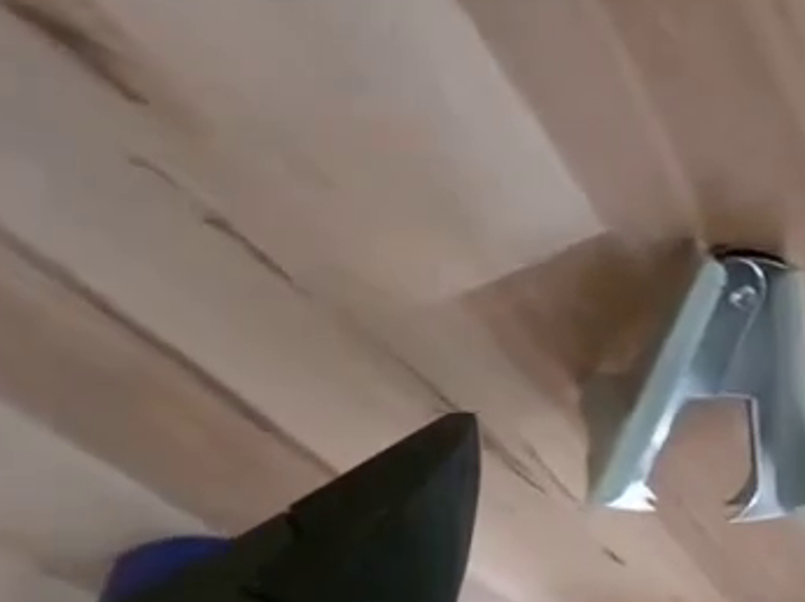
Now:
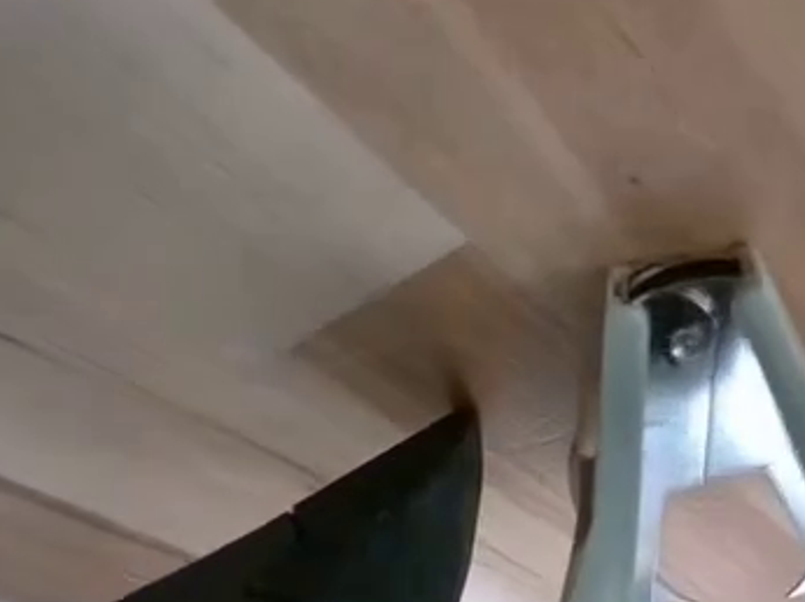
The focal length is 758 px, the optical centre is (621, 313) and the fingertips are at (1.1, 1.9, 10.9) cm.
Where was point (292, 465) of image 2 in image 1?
[433, 391]
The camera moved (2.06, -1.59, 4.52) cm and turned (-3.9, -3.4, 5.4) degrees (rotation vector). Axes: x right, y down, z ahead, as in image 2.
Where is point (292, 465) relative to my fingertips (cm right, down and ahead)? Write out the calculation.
Same point in image 1: (433, 391)
Lens distortion: small
Corrected for the turn = (433, 391) rotated by (3.9, 3.4, -5.4) degrees = (487, 353)
Shift in x = 487 - 292 = 195 px
Pixels from centre = 487 - 621 = -134 px
Depth = (focal length × move right - pixels from centre × move ahead) / shift = (758 × 2.06 - (-134) × 4.52) / 195 = (1561.48 - (-605.68)) / 195 = 2167.16 / 195 = 11.1 cm
Right of the camera = (x - centre x) × depth / focal length = (292 - 621) × 11.1 / 758 = -4.8 cm
Down from the camera = (y - centre y) × depth / focal length = (465 - 313) × 11.1 / 758 = 2.2 cm
Offset = (right, down, depth) - fingertips = (-4.8, 2.2, 11.1) - (1.1, 1.9, 10.9) = (-5.9, 0.3, 0.2) cm
Would closing now pinch that exact spot? no
